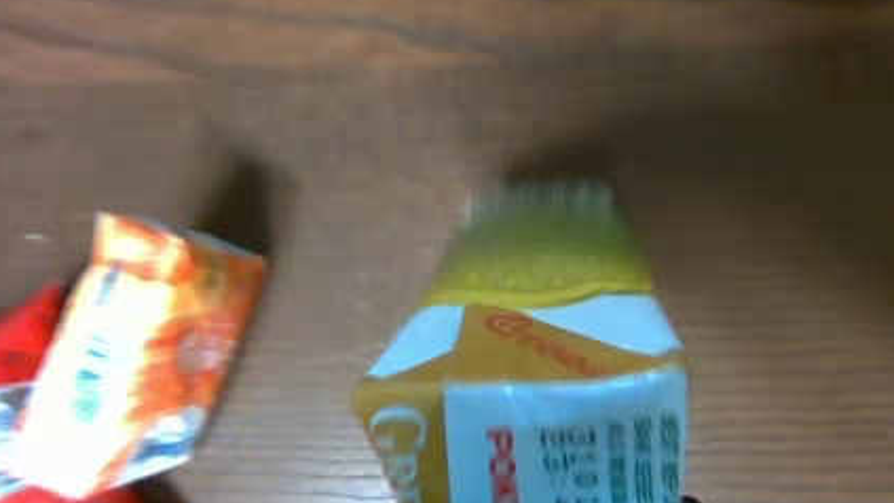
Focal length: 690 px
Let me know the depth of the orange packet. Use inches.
The camera depth at the orange packet is 7 in.
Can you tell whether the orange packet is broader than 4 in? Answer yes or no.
No.
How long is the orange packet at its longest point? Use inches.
A ruler laid along the orange packet would read about 3 in.
